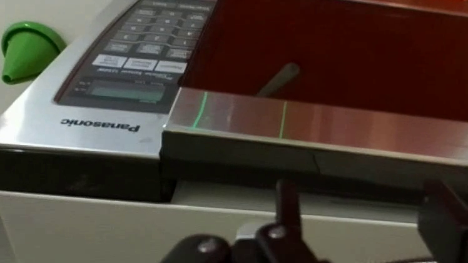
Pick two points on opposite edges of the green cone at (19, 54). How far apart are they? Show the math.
Actual size ≈ 7.0 cm
Endpoints: (2, 73), (47, 26)
Size in the image = √((47 − 2)² + (73 − 26)²) = 65 px
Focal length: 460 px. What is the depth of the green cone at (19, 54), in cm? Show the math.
Distance = focal length × actual size ÷ size in the image = 460 × 7.0 ÷ 65 = 49.5 cm
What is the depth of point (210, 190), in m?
0.246
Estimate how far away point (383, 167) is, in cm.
22.7
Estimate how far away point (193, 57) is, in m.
0.306
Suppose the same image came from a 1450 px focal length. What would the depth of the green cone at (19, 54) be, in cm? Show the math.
Distance = focal length × actual size ÷ size in the image = 1450 × 7.0 ÷ 65 = 156.2 cm
